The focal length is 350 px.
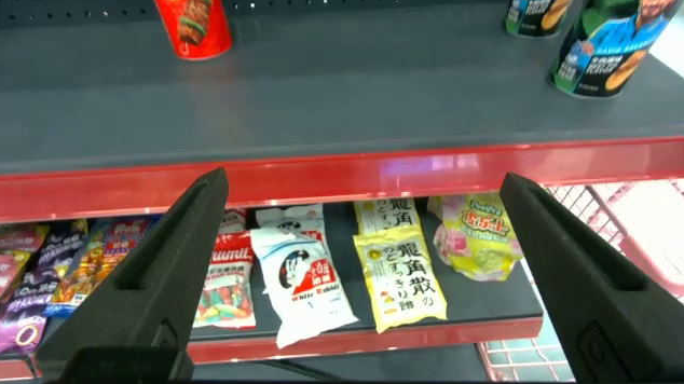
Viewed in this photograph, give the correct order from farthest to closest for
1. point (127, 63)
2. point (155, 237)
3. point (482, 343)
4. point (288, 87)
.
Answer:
point (482, 343)
point (127, 63)
point (288, 87)
point (155, 237)

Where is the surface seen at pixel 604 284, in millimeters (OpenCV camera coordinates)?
(58, 20, 78)

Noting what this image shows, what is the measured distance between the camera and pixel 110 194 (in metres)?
0.28

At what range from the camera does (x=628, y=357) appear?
0.07 m

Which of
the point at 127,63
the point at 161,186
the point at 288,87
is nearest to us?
the point at 161,186

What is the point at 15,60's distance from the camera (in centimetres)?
40.4

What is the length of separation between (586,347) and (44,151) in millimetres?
368

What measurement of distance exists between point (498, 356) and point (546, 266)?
0.95 metres

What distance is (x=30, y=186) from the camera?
27.4 cm

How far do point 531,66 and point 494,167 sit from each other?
152 mm

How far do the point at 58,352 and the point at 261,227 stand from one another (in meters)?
0.62

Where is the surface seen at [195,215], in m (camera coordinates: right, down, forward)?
(-0.042, 0.007, 0.101)

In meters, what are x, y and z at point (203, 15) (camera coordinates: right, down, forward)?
(-0.140, -0.178, 0.359)

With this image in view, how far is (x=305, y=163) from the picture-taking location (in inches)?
10.95

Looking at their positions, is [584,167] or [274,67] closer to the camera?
[584,167]

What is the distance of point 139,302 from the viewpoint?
74 mm

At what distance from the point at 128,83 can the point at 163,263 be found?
13.80 inches

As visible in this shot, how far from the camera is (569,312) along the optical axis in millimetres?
88

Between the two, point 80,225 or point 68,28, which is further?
point 80,225

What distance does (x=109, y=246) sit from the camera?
63.5 cm

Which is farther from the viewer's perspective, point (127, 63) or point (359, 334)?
point (359, 334)

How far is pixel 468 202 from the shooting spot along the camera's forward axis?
22.17 inches

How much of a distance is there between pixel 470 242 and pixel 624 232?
0.20m
